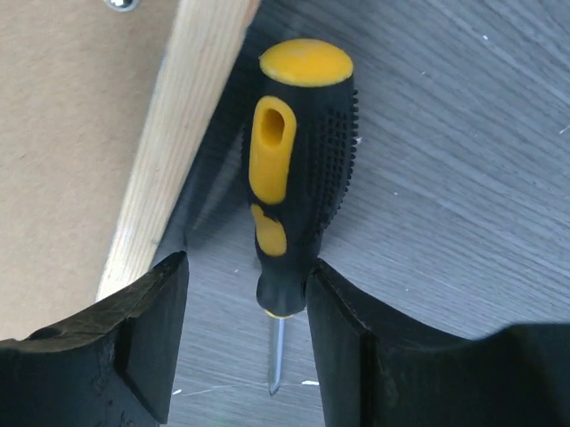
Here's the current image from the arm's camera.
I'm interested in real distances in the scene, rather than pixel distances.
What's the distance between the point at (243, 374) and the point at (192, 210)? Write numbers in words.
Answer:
thirteen centimetres
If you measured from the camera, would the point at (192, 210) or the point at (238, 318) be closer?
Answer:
the point at (192, 210)
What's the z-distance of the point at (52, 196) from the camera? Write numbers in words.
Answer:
twelve centimetres
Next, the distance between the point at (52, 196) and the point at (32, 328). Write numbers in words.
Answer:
nine centimetres
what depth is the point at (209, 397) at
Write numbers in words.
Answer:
twenty-four centimetres
